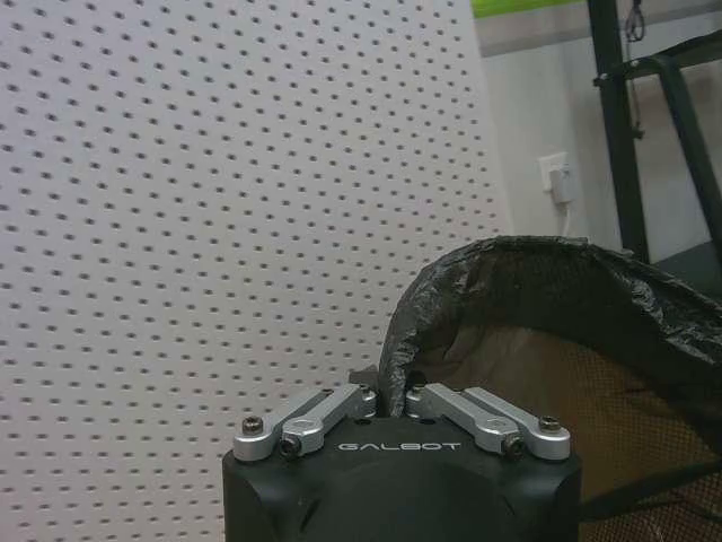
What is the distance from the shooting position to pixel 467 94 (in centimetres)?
42.5

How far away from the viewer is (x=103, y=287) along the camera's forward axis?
0.339m

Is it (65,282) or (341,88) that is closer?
(65,282)

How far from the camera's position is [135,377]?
13.89 inches

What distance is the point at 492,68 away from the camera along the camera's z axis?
100.1 centimetres

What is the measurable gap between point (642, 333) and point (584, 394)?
0.049 meters

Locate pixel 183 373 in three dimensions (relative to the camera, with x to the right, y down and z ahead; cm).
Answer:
(-14.6, 7.8, 36.4)

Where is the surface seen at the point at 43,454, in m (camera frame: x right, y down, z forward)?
(-0.243, 0.135, 0.337)

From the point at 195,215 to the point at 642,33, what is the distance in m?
1.267

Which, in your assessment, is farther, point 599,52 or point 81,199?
point 599,52

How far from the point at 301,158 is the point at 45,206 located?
0.639ft

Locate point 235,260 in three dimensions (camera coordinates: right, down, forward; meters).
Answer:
(-0.105, -0.015, 0.369)

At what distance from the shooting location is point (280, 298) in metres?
0.384

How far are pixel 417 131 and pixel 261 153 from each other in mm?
146

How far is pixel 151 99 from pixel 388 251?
0.229m

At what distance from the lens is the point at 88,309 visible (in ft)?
1.107

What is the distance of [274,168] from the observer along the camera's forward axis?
0.379 metres

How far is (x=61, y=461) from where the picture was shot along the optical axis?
0.342 meters

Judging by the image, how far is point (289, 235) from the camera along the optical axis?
1.253 feet

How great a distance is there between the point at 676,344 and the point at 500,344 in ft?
0.306

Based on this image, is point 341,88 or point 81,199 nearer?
point 81,199
